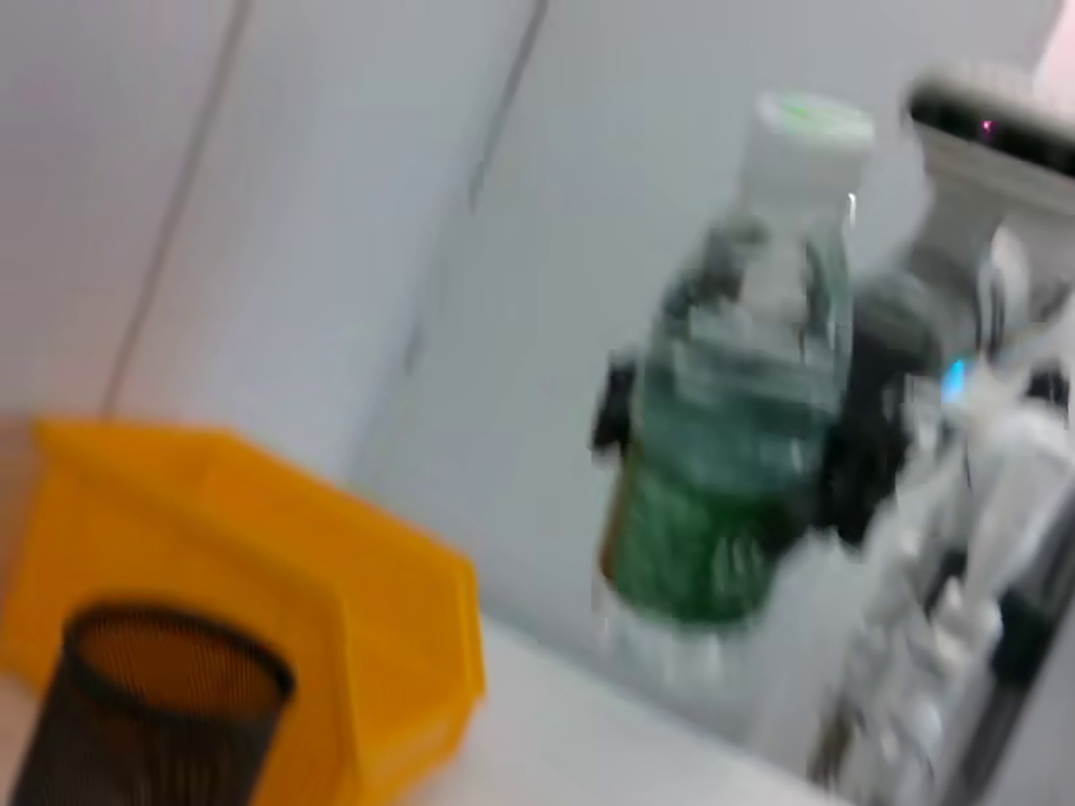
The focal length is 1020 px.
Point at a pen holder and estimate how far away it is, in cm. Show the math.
Position in the image: (152, 706)
Endpoints: (47, 691), (264, 762)
Apparent span = √((264 − 47)² + (762 − 691)²) = 228 px
Real span ≈ 7.4 cm
Depth = focal length × real span / apparent span = 1020 × 7.4 / 228 = 33.1 cm
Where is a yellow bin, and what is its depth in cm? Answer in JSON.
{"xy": [254, 554], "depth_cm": 44.9}
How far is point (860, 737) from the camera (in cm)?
227.2
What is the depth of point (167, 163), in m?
0.520
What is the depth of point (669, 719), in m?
0.822
